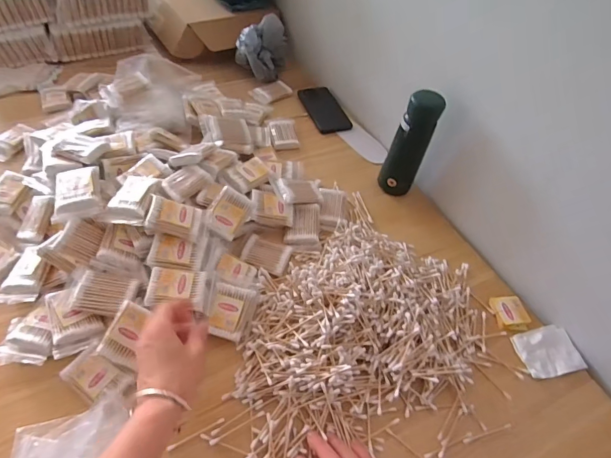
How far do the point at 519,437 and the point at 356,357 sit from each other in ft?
0.699

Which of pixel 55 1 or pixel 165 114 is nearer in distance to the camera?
pixel 165 114

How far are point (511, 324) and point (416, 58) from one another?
0.437 meters

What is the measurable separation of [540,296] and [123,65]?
0.871 metres

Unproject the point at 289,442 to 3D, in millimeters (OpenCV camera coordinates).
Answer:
(-18, 244, 451)

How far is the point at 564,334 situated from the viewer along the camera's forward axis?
0.554m

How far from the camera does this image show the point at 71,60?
884 mm

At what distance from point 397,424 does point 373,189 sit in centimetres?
40.1

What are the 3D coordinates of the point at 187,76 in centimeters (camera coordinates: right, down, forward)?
(-26.5, -34.3, 86.1)

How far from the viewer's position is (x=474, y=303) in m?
0.591

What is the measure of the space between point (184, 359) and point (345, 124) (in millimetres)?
586

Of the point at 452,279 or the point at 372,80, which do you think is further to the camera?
the point at 372,80

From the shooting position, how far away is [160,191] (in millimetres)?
562

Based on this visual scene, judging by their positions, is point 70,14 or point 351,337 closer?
point 351,337

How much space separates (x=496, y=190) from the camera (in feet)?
1.953

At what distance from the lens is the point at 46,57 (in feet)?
2.850

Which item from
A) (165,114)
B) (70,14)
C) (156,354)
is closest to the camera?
(156,354)

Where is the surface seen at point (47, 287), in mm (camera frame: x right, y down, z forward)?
(-341, 77, 503)

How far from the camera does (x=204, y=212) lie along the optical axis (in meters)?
0.564

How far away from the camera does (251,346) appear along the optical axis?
1.658ft

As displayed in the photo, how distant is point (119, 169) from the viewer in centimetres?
60.4

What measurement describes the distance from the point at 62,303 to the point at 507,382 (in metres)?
0.574

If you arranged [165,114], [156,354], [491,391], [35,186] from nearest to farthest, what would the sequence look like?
[156,354]
[491,391]
[35,186]
[165,114]
